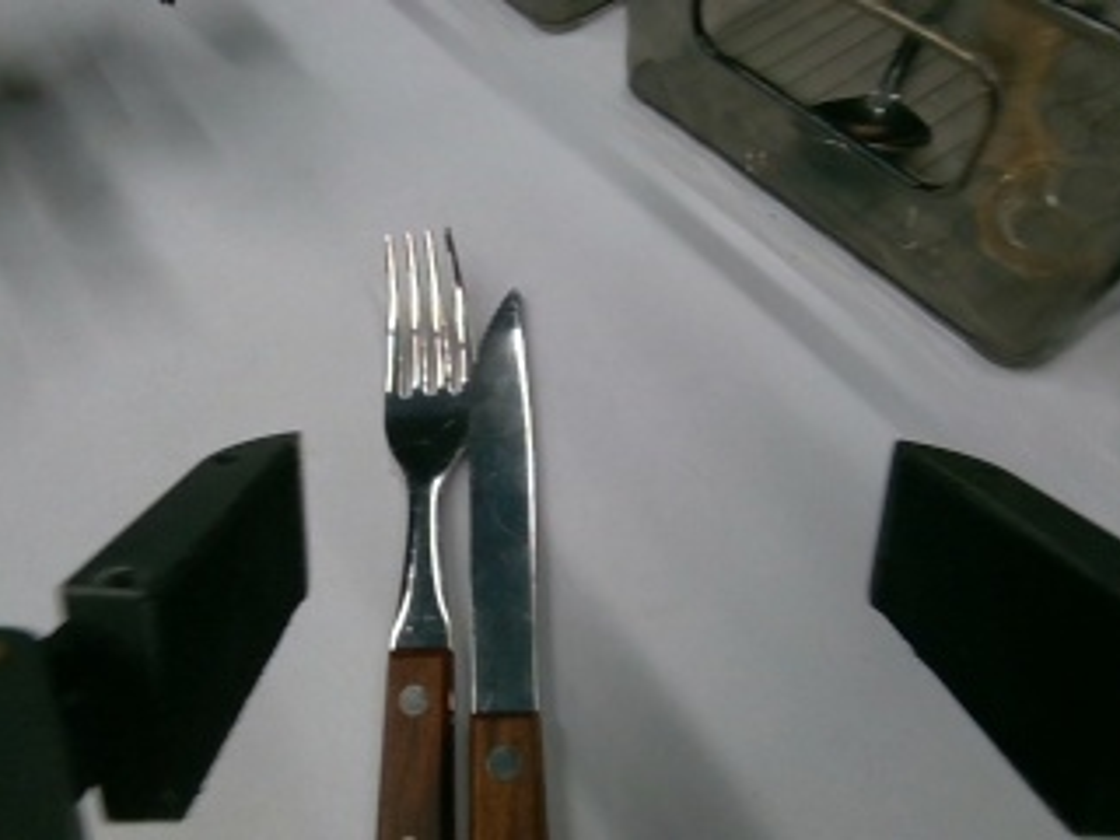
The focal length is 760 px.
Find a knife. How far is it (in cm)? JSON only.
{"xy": [505, 761], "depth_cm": 13.8}
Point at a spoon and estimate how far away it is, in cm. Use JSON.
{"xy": [887, 127], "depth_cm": 17.0}
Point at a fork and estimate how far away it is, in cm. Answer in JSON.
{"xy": [428, 362], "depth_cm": 19.7}
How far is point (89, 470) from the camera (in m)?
0.19
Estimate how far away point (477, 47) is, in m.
0.27
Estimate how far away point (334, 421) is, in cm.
19.2
